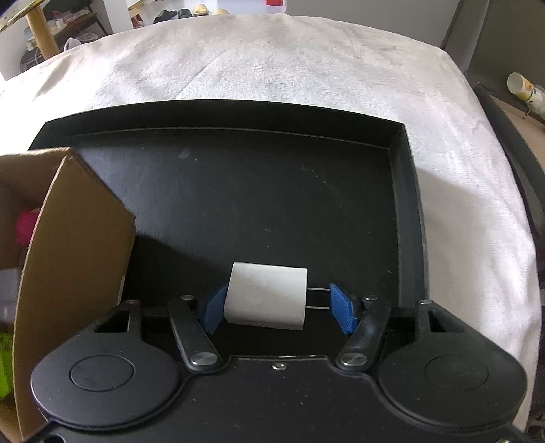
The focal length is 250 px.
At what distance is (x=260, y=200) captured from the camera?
20.0 centimetres

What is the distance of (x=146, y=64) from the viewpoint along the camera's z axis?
1.020 ft

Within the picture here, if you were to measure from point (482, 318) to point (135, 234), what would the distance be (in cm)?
30.3

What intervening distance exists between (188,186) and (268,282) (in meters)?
0.12

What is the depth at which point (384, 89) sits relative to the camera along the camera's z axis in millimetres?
280

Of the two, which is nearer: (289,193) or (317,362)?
(317,362)

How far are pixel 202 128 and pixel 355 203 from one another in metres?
0.16

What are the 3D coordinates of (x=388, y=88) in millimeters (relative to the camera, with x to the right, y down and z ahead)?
(146, -182, 282)

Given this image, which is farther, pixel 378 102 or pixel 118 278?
pixel 378 102

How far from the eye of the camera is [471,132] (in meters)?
0.25

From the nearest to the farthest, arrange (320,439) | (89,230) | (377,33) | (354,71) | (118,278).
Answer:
(320,439) < (89,230) < (118,278) < (354,71) < (377,33)

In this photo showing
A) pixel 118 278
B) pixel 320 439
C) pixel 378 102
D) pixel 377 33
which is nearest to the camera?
pixel 320 439

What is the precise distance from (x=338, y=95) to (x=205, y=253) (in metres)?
0.23

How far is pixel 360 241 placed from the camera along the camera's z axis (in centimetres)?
18.9

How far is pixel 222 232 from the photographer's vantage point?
0.19 m

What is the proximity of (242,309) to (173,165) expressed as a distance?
15.4 centimetres

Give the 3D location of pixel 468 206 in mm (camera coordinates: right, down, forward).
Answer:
(191, -18, 204)

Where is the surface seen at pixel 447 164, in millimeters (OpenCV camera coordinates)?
(184, -66, 228)

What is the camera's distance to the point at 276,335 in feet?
0.52

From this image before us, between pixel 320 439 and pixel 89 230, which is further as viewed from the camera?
pixel 89 230

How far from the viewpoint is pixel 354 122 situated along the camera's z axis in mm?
205

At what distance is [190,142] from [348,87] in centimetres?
20.5

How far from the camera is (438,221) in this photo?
198mm
